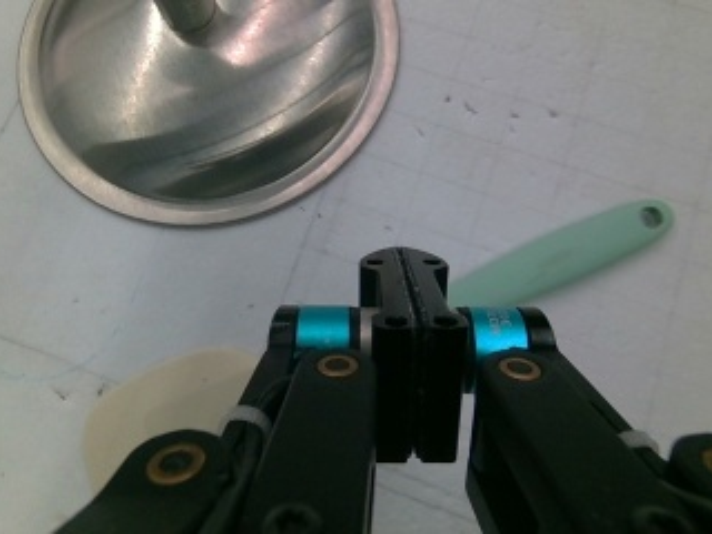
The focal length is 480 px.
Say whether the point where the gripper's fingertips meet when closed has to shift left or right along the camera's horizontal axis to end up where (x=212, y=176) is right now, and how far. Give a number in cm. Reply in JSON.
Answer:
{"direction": "left", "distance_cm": 5.9}

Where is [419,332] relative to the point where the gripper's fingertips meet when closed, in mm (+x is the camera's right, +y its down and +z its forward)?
(1, 3, -40)

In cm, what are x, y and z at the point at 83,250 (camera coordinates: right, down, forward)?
(-9.8, -0.6, 17.2)

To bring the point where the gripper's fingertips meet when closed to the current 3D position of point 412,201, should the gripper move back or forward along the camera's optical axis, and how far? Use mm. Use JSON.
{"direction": "forward", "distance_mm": 58}

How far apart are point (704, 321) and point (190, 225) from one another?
17.8 cm

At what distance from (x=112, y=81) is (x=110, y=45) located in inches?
0.58

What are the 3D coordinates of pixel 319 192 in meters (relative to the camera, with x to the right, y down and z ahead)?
(-0.013, -0.027, 0.173)

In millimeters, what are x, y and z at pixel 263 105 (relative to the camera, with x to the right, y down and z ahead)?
(-34, -59, 175)

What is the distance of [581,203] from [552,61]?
0.185 ft

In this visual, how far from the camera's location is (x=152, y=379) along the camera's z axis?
0.162 metres

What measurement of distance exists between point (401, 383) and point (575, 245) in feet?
0.373

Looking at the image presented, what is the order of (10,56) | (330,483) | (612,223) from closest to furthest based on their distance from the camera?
(330,483), (612,223), (10,56)

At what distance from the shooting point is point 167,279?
0.169 meters

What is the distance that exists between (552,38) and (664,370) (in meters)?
0.126

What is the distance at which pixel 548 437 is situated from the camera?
0.182ft

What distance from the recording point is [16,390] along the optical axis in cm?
16.3

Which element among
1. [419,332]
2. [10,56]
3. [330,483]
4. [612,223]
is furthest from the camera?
[10,56]

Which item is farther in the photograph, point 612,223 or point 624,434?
point 612,223

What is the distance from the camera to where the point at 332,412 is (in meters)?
0.059

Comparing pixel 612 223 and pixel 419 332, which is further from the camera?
pixel 612 223

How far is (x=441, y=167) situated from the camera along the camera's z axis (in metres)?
0.174

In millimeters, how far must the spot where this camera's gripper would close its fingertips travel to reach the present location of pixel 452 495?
79

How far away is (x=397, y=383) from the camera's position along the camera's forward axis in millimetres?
74

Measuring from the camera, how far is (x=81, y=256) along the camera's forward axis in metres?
0.172

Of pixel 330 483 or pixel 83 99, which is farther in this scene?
pixel 83 99

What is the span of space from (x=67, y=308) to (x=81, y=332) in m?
0.010

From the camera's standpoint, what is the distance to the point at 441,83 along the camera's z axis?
7.11 inches
